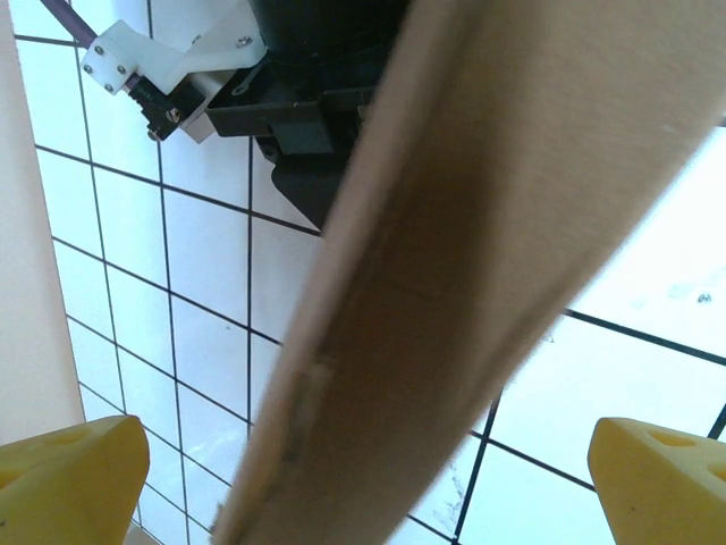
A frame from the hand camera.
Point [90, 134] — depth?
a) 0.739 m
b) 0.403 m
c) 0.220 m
b

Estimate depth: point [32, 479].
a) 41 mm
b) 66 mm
b

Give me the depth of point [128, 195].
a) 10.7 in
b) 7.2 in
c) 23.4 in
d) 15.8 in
d

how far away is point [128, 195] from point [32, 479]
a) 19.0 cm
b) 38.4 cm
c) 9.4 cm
b

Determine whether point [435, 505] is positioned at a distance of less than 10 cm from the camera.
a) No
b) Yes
a

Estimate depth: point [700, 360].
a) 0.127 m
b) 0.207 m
b

